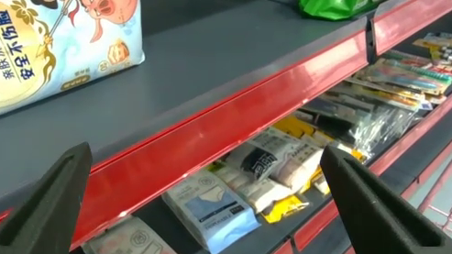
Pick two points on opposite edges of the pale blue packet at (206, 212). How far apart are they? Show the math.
Actual size ~ 12.4 cm
Opposite edges: (188, 228), (233, 191)
Size in pixels = sqrt((233 - 188)**2 + (228 - 191)**2) = 58 px
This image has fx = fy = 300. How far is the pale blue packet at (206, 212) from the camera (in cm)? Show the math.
Distance from the camera = focal length * actual size / size in pixels = 300 * 12.4 / 58 = 64.1 cm
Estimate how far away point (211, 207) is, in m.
0.61
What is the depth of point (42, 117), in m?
0.22
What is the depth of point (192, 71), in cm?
25.8
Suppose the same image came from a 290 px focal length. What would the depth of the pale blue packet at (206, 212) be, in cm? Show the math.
Distance from the camera = focal length * actual size / size in pixels = 290 * 12.4 / 58 = 62.0 cm
